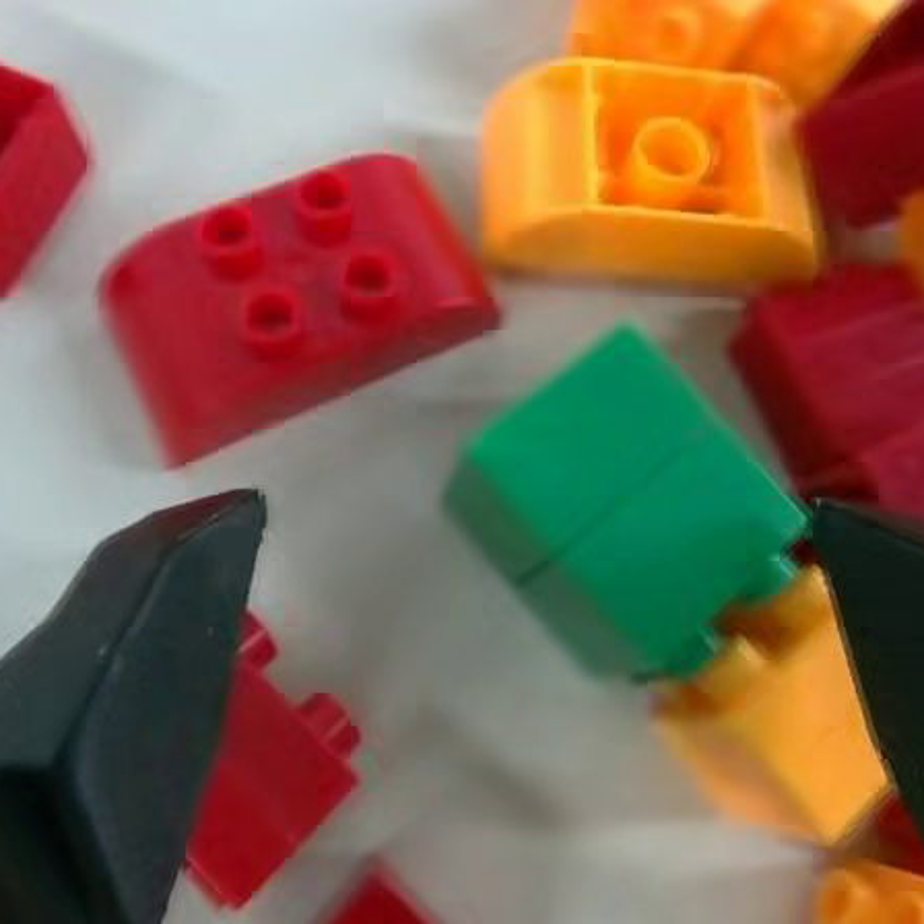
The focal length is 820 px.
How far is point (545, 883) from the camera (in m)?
0.114
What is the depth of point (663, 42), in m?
0.134
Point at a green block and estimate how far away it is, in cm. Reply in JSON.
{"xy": [535, 481], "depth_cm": 10.6}
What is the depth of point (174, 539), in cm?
7.6
